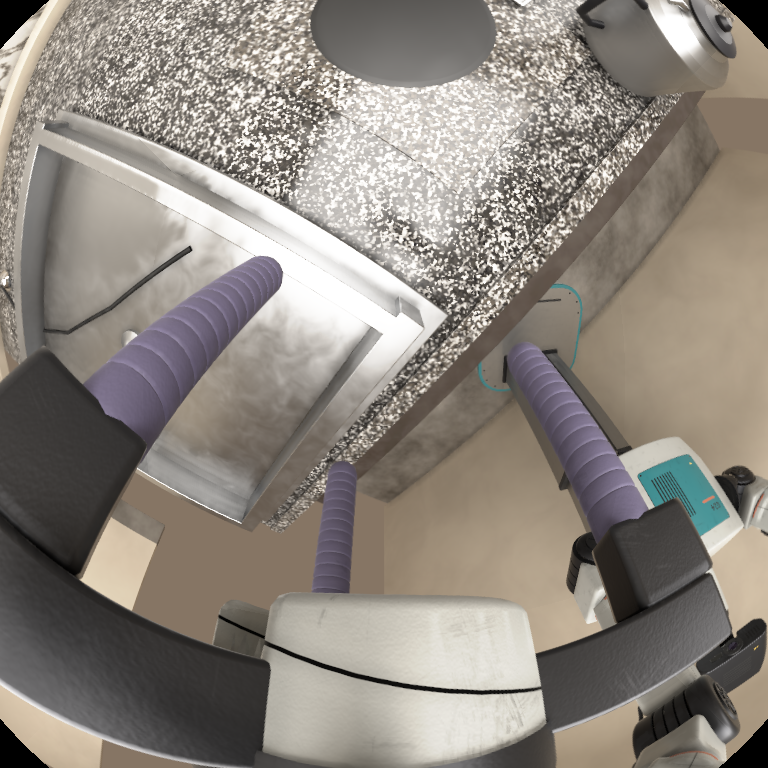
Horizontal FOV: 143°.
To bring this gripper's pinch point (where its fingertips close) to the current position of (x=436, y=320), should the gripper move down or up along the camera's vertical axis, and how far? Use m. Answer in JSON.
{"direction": "up", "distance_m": 0.091}

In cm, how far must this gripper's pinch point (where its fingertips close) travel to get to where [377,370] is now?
28.5

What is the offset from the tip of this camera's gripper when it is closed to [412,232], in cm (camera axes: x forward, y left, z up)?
(25.9, -4.3, 21.1)

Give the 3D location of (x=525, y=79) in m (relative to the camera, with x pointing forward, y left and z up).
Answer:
(0.245, -0.200, 0.430)

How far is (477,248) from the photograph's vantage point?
410 millimetres

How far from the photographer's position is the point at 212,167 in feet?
1.032

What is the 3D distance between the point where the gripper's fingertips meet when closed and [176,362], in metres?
0.100

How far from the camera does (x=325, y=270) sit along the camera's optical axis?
34.9 centimetres

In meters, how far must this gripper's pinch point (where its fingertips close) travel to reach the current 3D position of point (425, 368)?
0.385

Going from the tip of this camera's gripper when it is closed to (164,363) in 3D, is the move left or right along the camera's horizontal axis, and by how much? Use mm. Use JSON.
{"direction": "left", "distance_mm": 36}

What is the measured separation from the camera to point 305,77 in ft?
0.840

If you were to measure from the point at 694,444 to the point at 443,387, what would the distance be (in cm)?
99.8

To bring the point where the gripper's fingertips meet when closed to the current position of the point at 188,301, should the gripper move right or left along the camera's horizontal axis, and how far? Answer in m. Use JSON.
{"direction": "left", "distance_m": 0.043}

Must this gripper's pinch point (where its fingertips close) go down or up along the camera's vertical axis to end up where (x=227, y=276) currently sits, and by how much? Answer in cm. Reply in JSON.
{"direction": "up", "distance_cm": 2.6}

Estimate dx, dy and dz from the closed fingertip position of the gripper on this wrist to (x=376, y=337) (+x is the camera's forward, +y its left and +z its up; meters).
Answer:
(0.274, 0.008, 0.059)

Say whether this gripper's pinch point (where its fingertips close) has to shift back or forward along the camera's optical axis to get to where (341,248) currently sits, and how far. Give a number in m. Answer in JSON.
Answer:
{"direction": "forward", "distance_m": 0.249}

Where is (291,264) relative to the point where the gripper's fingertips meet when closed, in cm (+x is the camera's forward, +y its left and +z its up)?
(19.9, 10.9, 13.9)

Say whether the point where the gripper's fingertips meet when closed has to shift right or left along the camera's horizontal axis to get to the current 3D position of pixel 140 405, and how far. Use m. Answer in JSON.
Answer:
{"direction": "left", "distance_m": 0.036}

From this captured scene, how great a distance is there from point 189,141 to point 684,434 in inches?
61.68

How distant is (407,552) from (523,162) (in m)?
2.010
